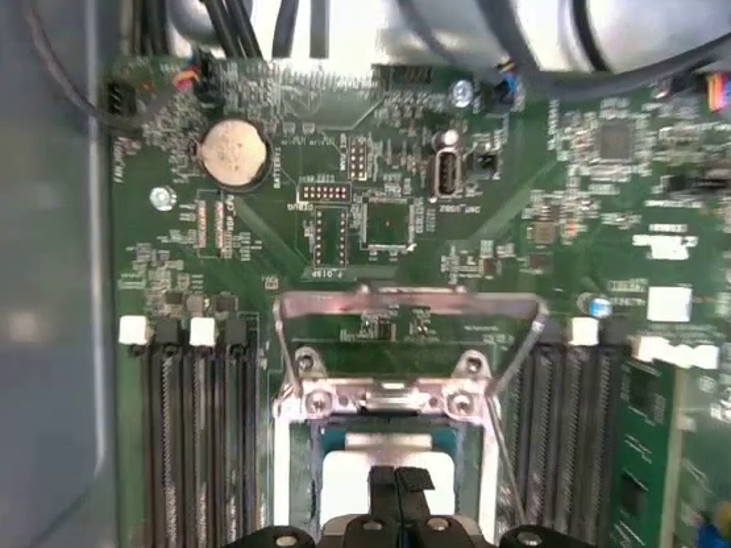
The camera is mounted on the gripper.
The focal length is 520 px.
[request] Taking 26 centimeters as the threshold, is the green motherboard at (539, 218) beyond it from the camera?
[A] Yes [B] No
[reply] B
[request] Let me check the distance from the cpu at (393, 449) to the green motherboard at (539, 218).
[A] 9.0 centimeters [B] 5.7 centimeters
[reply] A
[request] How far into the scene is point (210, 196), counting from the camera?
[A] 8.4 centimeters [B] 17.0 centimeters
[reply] B
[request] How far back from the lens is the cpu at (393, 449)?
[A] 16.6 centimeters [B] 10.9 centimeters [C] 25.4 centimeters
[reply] A
